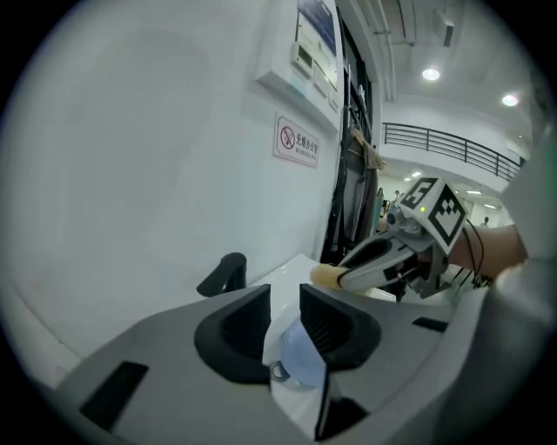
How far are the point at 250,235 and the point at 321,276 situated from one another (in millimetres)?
204

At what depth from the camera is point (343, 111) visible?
1.552 ft

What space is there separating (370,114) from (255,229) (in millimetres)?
4131

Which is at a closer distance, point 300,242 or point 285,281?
point 285,281

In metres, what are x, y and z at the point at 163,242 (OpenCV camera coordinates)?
(-0.192, 0.031, 0.174)

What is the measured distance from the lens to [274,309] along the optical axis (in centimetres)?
30.2

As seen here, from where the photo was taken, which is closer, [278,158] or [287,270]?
[278,158]

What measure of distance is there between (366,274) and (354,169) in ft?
2.67

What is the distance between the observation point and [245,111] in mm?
219

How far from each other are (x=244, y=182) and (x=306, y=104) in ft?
1.00

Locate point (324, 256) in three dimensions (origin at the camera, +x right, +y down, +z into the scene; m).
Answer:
(0.263, 0.200, 0.743)

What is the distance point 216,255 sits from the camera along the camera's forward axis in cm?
26.2

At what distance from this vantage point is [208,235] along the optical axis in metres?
0.24

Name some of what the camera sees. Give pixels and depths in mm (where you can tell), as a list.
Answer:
- plate (296, 356)
- sponge (324, 275): 175 mm

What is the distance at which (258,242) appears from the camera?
35.0cm

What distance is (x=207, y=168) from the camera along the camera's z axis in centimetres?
20.6

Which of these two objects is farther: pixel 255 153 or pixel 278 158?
pixel 278 158

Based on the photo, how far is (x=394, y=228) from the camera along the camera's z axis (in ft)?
0.51
